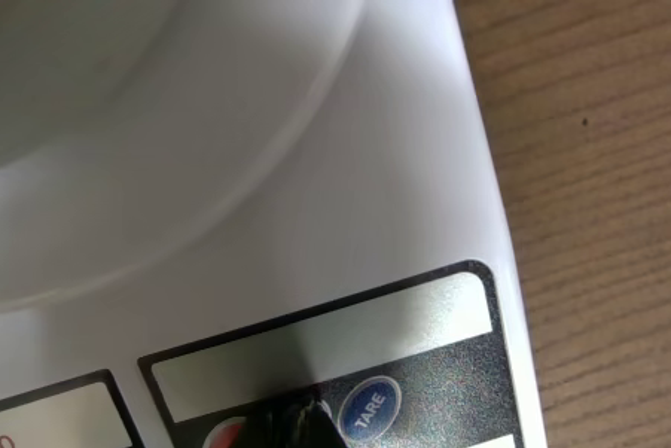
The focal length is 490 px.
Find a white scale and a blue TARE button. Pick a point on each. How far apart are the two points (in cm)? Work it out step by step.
White scale: at (435, 177), depth: about 8.7 cm
Blue TARE button: at (371, 408), depth: about 9.5 cm
Difference in the image plane: about 4.5 cm
Depth difference = 9.5 - 8.7 = 0.8 cm
Distance = sqrt(difference in the image plane^2 + depth difference^2) = sqrt(4.5^2 + 0.8^2) = 4.6 cm
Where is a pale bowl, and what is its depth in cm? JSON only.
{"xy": [33, 103], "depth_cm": 8.0}
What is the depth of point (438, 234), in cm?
8.9
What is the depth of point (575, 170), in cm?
10.9
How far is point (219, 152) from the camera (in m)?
0.081
